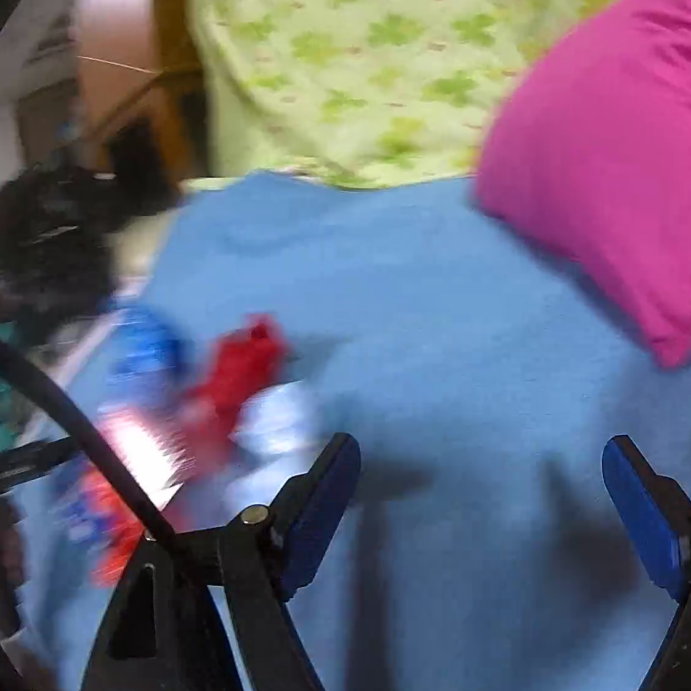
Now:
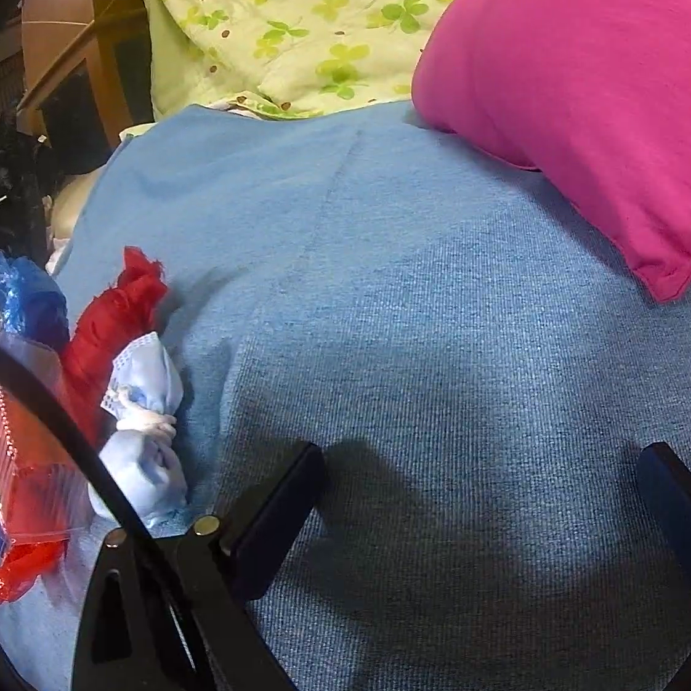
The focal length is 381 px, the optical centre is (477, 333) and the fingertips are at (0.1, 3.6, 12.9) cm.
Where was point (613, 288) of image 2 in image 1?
[629, 358]
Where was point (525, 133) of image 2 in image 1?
[565, 229]
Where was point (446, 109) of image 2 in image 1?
[503, 201]
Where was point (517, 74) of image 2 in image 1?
[560, 185]
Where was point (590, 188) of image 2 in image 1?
[615, 280]
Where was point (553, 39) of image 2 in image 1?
[586, 159]
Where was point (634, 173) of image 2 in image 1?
[645, 272]
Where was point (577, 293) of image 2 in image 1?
[602, 361]
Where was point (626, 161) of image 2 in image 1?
[640, 263]
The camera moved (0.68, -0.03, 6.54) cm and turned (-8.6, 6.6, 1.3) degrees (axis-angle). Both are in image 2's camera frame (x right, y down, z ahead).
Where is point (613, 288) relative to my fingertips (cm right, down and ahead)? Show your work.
Same point in image 1: (629, 358)
Lens distortion: too large to triangulate
Depth by eye ≈ 16.2 cm
Right of the camera ≈ 6.1 cm
Down from the camera ≈ -2.0 cm
From the fingertips = (right, down, depth) − fingertips = (6.1, -2.0, 16.2) − (0.1, 3.6, 12.9) = (6.0, -5.6, 3.3) cm
Between the fingers? no
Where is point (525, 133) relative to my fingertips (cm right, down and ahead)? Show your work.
Same point in image 1: (565, 229)
Lens distortion: too large to triangulate
Depth by eye ≈ 18.5 cm
Right of the camera ≈ 2.6 cm
Down from the camera ≈ -10.9 cm
From the fingertips = (right, down, depth) − fingertips = (2.6, -10.9, 18.5) − (0.1, 3.6, 12.9) = (2.5, -14.5, 5.6) cm
Between the fingers? no
